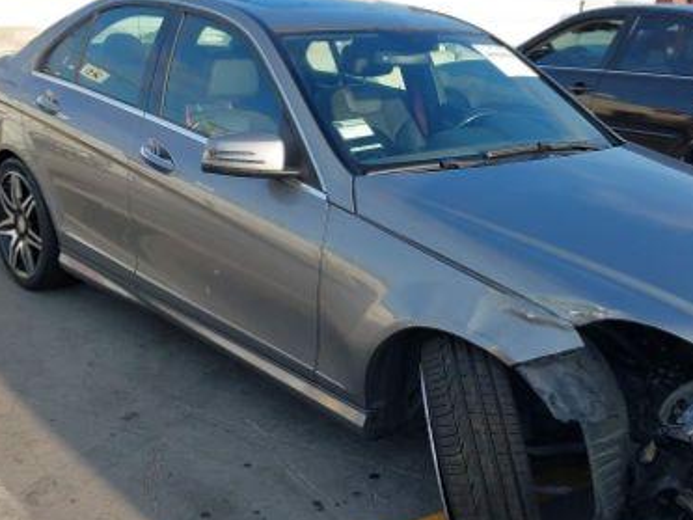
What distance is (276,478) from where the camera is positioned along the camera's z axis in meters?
3.43

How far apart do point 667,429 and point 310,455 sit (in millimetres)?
1479

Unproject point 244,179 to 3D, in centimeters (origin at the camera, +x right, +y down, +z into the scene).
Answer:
(-37, -29, 355)

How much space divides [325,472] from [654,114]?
412 cm

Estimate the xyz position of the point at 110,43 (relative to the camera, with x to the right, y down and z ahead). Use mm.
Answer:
(-1096, -1012, 4621)

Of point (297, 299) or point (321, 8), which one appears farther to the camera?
point (321, 8)

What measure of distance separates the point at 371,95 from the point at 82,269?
1.83 metres

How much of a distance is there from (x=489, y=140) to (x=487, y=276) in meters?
1.02

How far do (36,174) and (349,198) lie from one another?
7.40 ft

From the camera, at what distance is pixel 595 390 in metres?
2.63

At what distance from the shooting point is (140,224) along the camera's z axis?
13.4 ft

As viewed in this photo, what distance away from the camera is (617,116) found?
6.65 m

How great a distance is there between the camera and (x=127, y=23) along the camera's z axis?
15.1 ft

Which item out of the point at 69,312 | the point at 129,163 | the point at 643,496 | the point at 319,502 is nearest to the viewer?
the point at 643,496

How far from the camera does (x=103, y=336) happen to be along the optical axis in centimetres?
467

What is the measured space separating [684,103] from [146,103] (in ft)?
12.5

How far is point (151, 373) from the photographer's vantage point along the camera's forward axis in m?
4.27

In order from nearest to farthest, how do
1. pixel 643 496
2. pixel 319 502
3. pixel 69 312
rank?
pixel 643 496
pixel 319 502
pixel 69 312

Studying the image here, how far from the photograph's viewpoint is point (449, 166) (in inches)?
134

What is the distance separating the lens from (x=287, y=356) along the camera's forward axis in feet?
11.3

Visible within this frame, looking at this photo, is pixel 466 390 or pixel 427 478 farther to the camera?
pixel 427 478

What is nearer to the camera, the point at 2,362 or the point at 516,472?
the point at 516,472

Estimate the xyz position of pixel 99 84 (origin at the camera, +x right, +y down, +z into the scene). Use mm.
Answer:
(-1131, -807, 4552)
